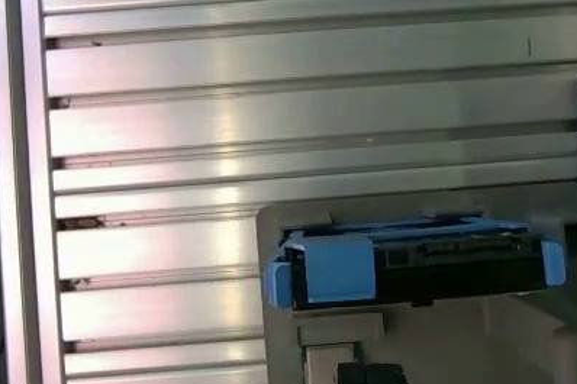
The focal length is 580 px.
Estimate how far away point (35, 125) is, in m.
0.376
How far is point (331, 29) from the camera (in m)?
0.386
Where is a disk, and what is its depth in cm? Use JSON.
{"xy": [448, 265], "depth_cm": 22.4}
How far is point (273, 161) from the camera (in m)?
0.380
